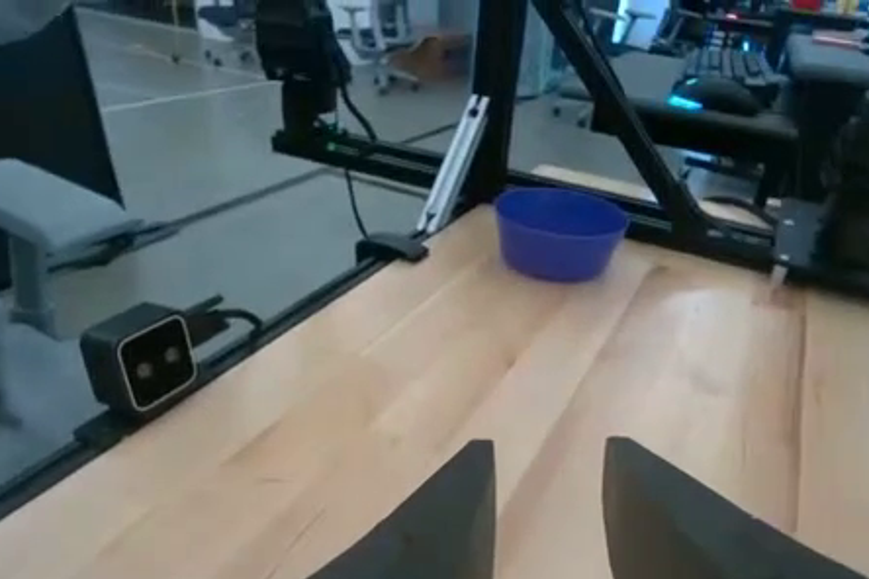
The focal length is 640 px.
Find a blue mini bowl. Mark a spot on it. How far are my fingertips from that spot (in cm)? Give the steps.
Where the fingertips would meet: pixel (555, 467), depth: about 10.9 cm
Blue mini bowl: pixel (552, 255), depth: about 52.9 cm
Forward = object depth - fingertip depth = 52.9 - 10.9 = 42.0 cm
Right of the fingertips: about 3.8 cm
Down from the fingertips: about -10.5 cm
Total distance = sqrt(forward^2 + right^2 + down^2) = sqrt(42.0^2 + 3.8^2 + (-10.5)^2) = 43.5 cm
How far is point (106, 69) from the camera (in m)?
4.807
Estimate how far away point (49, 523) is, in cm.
28.6
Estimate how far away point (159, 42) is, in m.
5.374
